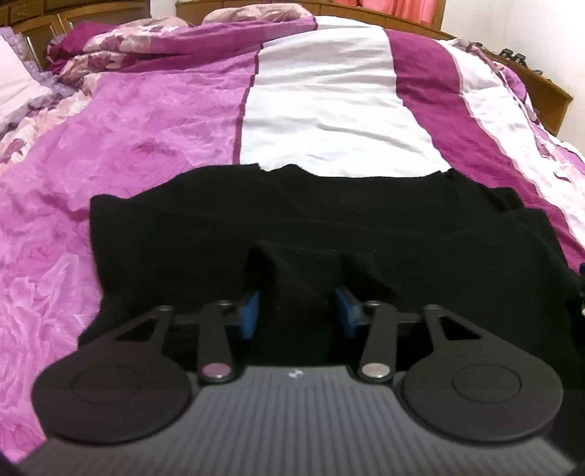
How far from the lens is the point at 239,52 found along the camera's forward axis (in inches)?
21.24

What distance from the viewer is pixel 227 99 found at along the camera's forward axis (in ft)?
1.33

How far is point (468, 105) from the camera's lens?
48.4 cm

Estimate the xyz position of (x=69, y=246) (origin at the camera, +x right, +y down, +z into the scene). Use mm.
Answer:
(-191, 18, 168)

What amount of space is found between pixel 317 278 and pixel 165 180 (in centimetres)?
19.0

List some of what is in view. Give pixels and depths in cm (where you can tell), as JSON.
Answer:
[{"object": "bedspread", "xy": [322, 109], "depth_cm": 39.8}, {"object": "wooden headboard", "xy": [73, 18]}, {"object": "black garment", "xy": [329, 227], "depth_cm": 20.5}]

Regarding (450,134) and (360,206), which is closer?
(360,206)

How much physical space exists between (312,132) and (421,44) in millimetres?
427

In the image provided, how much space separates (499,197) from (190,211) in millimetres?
348

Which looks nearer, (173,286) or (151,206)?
(173,286)

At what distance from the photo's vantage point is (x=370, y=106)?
1.400 feet

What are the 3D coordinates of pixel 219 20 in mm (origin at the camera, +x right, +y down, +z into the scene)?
(-243, -643, 648)

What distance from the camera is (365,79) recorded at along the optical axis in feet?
1.57

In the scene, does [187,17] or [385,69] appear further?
[187,17]

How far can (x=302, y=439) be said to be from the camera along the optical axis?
3.9cm

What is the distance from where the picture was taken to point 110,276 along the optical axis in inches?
5.77

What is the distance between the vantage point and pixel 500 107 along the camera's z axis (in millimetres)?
471

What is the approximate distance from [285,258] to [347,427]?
0.12 metres
